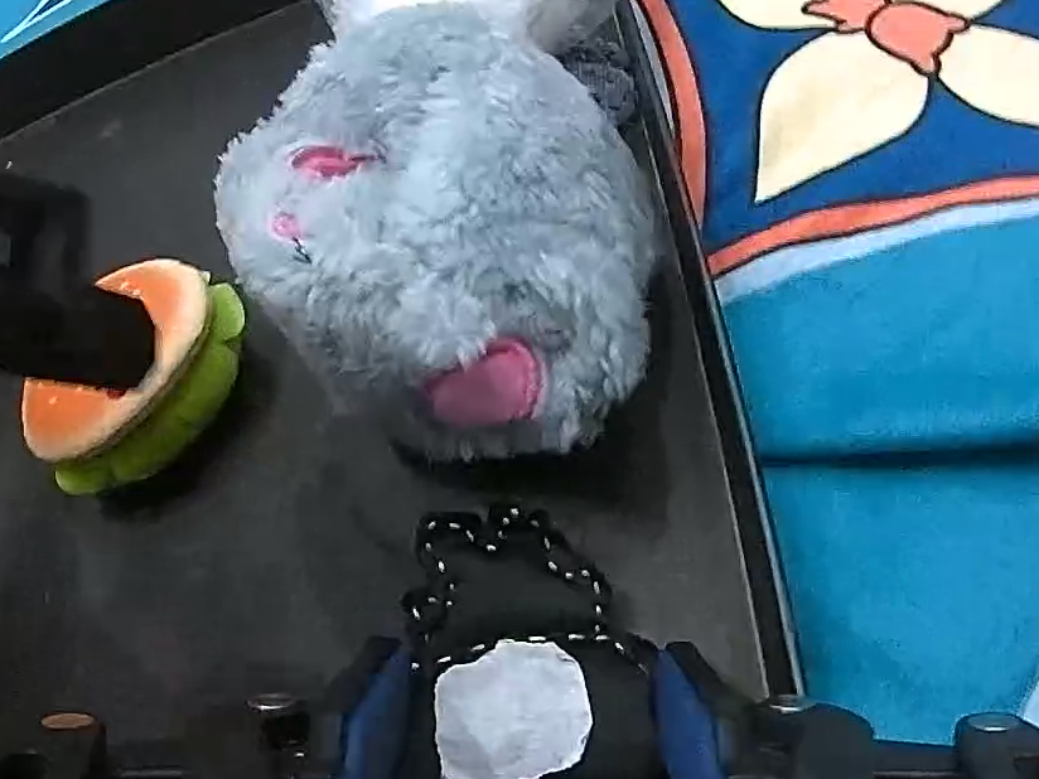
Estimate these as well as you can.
Q: Give the 3D distance separating the grey plush near (x=489, y=204) and the black tray near (x=251, y=569).
(A) 5.0 cm
(B) 9.5 cm
(C) 18.3 cm
(D) 2.6 cm
A: (B) 9.5 cm
Q: I'm about to grab the grey plush near (x=489, y=204). How wide is it?
(A) 7.1 cm
(B) 11.8 cm
A: (A) 7.1 cm
Q: Hey, which is nearer the camera, the black tray near (x=251, y=569) or the grey plush near (x=489, y=204)?
(A) the black tray
(B) the grey plush
A: (B) the grey plush
